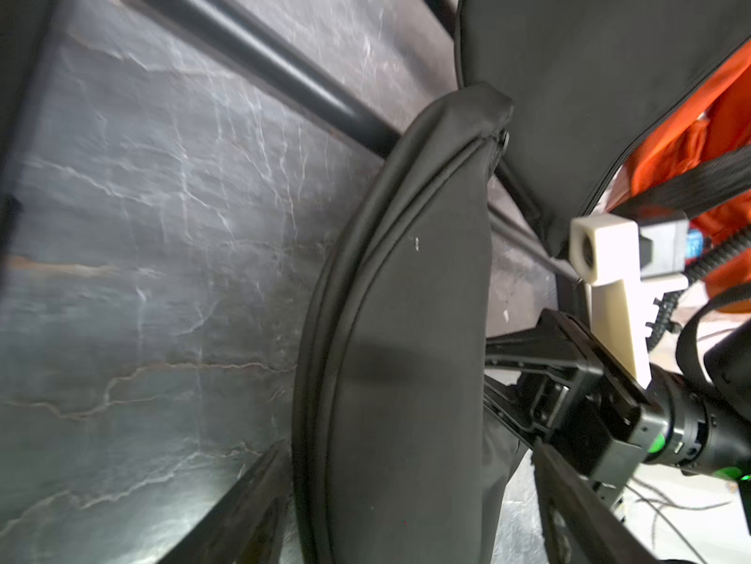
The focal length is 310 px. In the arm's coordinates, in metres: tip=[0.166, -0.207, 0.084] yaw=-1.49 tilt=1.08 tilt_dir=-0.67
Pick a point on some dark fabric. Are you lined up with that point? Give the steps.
Dark fabric: at (598, 65)
Where the gripper would land if lowered straight down: (288, 428)
Error right in the picture ≈ 0.128 m
Error up in the picture ≈ 0.202 m
Picture right, in the arm's axes = (cos(yaw), sin(yaw)) = (cos(-1.49), sin(-1.49)) = (0.081, -0.997)
Picture up, in the arm's axes = (-sin(yaw), cos(yaw)) = (0.997, 0.081)
Move = error right × picture right + error up × picture up = 0.128 × (0.081, -0.997) + 0.202 × (0.997, 0.081) = (0.212, -0.111) m
Target = tip + move = (0.166, -0.207) + (0.212, -0.111) = (0.378, -0.318) m
Length of the move = √(0.212² + (-0.111)²) = 0.239 m
Lined up (within 0.02 m)? 0.239 ≥ 0.02, so no
